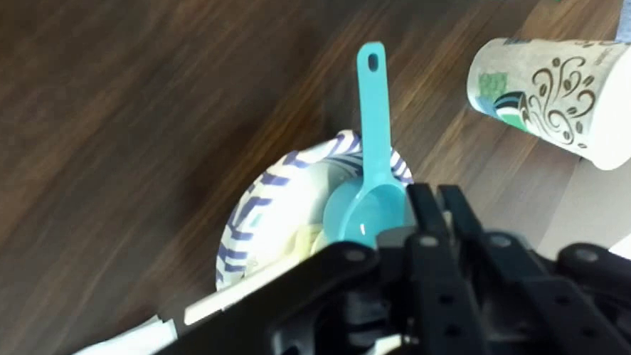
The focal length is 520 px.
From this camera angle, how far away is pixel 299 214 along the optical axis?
1.033 feet

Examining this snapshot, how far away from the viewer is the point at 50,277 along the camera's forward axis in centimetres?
27.3

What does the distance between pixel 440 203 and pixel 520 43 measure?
279 mm

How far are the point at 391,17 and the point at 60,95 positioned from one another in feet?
0.673

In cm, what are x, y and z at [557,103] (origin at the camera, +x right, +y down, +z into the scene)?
(16.1, -4.9, 34.0)

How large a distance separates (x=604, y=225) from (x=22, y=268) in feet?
4.724

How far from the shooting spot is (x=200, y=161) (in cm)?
29.9

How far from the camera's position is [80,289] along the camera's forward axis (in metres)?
0.285

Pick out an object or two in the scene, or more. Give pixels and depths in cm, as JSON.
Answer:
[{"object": "stripy dish", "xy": [245, 222], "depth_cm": 29.1}, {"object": "blue scoop", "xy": [373, 119], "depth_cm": 27.7}]

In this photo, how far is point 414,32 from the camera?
1.175 ft

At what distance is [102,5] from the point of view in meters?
0.243

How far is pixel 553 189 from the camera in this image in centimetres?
54.9

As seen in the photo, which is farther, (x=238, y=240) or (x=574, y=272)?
(x=238, y=240)

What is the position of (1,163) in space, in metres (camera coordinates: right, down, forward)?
(-0.142, -0.007, 0.242)

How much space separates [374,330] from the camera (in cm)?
12.5

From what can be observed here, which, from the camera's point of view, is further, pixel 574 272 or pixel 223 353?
pixel 574 272

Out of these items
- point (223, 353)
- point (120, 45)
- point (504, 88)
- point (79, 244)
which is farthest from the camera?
point (504, 88)
